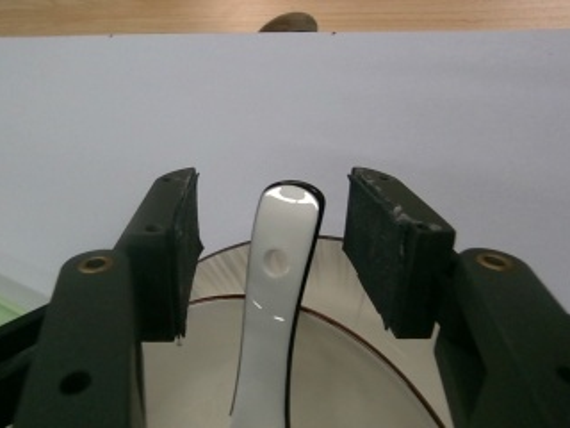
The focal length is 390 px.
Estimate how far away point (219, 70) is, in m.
0.263
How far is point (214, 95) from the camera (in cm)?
25.4
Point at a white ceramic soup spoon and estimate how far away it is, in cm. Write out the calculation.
Position in the image: (275, 295)
Endpoints: (244, 300), (297, 309)
Apparent size = √((297 − 244)² + (309 − 300)²) = 54 px
Actual size ≈ 1.4 cm
Distance = focal length × actual size / apparent size = 390 × 1.4 / 54 = 10.1 cm
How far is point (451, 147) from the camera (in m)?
0.180
